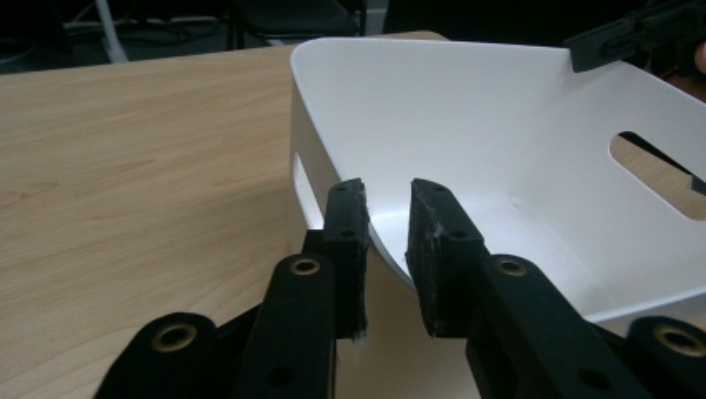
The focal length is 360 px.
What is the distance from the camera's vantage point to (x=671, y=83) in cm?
27.0

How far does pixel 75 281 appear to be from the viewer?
23.1 cm

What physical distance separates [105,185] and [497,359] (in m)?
0.325

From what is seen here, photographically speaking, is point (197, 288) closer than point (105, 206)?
Yes

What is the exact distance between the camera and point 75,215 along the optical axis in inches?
10.55

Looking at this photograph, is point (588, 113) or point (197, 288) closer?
point (197, 288)

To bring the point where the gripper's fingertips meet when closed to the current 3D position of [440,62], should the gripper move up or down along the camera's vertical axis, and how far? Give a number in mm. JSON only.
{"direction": "up", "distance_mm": 99}

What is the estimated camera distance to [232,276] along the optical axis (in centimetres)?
25.3

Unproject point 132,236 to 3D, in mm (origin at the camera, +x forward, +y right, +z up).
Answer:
(262, -161, -27)

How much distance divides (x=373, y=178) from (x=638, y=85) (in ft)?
0.667

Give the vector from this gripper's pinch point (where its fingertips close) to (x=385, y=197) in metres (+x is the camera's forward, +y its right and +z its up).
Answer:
(0.186, 0.017, 0.010)

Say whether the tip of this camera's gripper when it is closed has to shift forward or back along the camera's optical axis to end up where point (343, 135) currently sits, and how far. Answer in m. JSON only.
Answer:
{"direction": "forward", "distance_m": 0.137}

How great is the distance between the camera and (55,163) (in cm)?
30.1

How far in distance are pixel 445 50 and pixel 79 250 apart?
283 millimetres

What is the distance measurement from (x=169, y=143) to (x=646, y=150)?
23.31 inches

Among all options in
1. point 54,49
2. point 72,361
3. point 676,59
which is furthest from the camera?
point 54,49

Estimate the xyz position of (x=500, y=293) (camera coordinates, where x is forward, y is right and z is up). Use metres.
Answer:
(0.062, 0.025, -0.016)

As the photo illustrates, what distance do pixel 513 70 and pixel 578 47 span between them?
0.049m

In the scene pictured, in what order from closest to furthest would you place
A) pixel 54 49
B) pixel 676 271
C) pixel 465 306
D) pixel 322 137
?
pixel 465 306 < pixel 322 137 < pixel 676 271 < pixel 54 49

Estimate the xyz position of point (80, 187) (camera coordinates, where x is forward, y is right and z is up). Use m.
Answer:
(0.287, -0.218, 0.011)

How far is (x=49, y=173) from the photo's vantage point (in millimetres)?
292

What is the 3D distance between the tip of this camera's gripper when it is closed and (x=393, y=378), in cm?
5.0

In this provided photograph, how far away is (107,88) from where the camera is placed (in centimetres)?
39.0

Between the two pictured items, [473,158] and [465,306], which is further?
[473,158]

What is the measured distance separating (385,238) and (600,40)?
21.1 cm

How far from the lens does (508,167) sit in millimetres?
318

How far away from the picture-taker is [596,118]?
0.915ft
